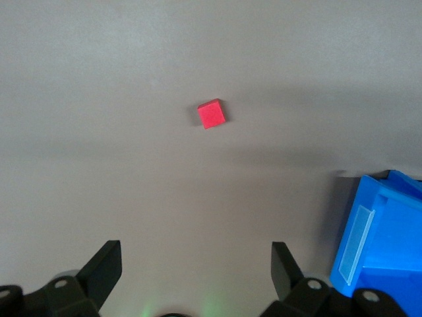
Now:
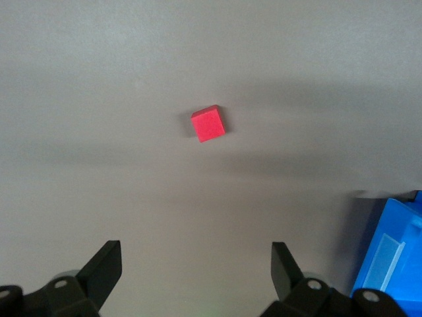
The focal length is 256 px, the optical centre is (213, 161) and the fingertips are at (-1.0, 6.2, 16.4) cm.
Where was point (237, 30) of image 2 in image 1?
[234, 37]
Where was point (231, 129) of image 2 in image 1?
[231, 118]
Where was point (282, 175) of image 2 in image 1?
[275, 160]
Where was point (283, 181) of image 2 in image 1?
[276, 166]
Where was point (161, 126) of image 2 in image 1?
[172, 117]
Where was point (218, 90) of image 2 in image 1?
[220, 86]
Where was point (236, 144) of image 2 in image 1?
[235, 131]
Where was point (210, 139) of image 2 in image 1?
[212, 126]
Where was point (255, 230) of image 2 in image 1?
[251, 211]
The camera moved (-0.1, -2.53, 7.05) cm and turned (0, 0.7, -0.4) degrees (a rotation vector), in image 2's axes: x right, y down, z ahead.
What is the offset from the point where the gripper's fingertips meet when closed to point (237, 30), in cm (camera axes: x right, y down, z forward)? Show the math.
Same point in image 1: (234, 37)
Lens distortion: small
With the camera's turn undone = (234, 37) rotated by (0, -0.7, 0.4) degrees = (232, 37)
Shift in y = 37 - 30 = 7 px, too small to triangulate
Estimated depth ≈ 30.2 cm
Right of the camera ≈ 2.9 cm
Down from the camera ≈ -15.6 cm
From the fingertips = (right, down, depth) - fingertips = (2.9, -15.6, 30.2) - (-1.0, 6.2, 16.4) = (3.9, -21.8, 13.8) cm
Would closing now pinch that exact spot? no
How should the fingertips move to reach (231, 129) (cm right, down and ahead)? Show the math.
Same point in image 1: (231, 118)
Lens distortion: small, but the shift is too small to rely on once the turn is undone
Estimated depth ≈ 34.4 cm
Right of the camera = (x - centre x) · depth / focal length = (231 - 213) · 34.4 / 256 = 2.4 cm
Down from the camera = (y - centre y) · depth / focal length = (129 - 161) · 34.4 / 256 = -4.3 cm
From the fingertips = (right, down, depth) - fingertips = (2.4, -4.3, 34.4) - (-1.0, 6.2, 16.4) = (3.4, -10.5, 18.0) cm
Would closing now pinch that exact spot? no
